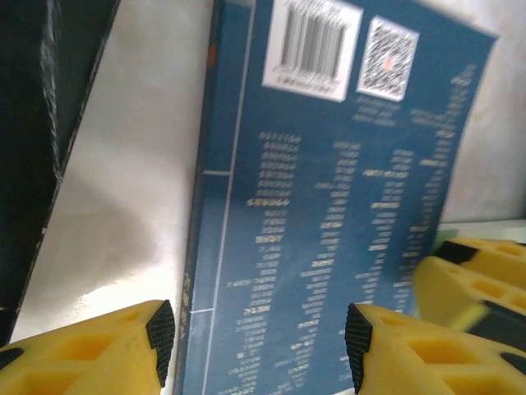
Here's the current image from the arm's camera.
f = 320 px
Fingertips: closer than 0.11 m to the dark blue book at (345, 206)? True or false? true
